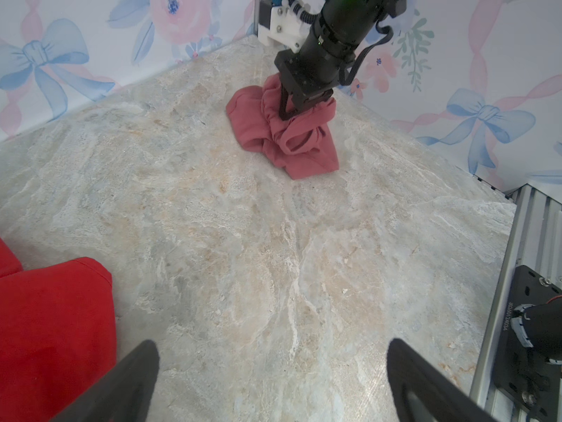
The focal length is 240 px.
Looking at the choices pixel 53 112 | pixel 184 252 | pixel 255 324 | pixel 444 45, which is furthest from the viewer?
pixel 444 45

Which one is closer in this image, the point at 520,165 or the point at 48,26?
the point at 48,26

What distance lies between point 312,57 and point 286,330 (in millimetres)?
319

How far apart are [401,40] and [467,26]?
109mm

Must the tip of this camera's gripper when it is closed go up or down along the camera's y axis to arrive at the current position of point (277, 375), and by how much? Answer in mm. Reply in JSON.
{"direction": "down", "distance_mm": 124}

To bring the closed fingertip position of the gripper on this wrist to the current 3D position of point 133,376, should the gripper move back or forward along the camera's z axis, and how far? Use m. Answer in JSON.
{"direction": "back", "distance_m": 0.019}

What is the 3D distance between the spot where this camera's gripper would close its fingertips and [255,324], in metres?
0.214

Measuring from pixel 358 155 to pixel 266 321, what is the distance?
0.335 metres

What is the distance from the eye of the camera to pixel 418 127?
578 millimetres

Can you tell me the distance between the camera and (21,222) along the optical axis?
30.0 cm

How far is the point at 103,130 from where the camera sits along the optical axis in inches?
15.51

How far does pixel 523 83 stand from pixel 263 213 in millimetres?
499

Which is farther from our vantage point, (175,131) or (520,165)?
(520,165)

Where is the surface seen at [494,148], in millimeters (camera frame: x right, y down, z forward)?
(445, -121, 508)

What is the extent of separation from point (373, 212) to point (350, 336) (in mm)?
193

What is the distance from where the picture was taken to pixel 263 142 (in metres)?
0.426

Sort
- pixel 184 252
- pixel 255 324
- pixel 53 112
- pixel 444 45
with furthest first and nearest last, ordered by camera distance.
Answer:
pixel 444 45, pixel 53 112, pixel 184 252, pixel 255 324

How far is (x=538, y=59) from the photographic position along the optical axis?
40.1cm

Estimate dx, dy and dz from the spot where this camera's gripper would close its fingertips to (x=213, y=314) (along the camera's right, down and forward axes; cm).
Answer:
(-8.0, 6.7, 19.3)

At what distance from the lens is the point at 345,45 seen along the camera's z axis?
0.275 metres

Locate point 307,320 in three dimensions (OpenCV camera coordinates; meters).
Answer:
(0.034, 0.132, 0.303)

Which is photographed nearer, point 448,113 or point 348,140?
point 348,140

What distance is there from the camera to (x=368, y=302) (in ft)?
1.077

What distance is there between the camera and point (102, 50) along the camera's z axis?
0.416 metres

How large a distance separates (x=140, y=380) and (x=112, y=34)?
549 mm

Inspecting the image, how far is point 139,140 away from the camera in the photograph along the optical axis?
1.304ft

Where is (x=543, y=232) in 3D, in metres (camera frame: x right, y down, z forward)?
(0.484, 0.038, 0.450)
